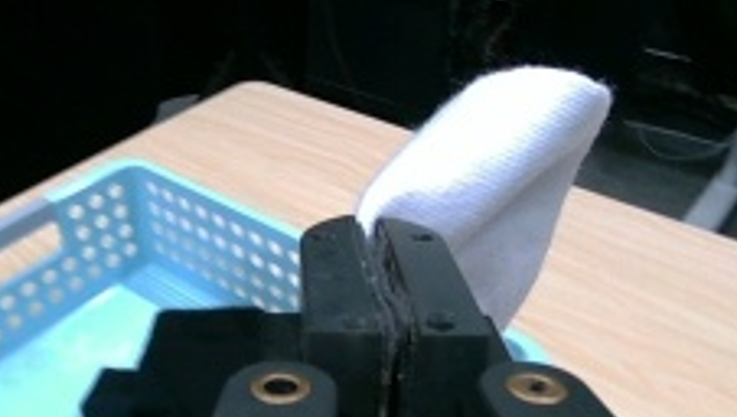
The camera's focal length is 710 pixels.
est. distance the surface at (412,304) to the surface at (627,128)	205.2cm
sensor-to-surface at (412,304) distance	8.2cm
nearer to lens (the surface at (601,239) / the surface at (435,301))	the surface at (435,301)
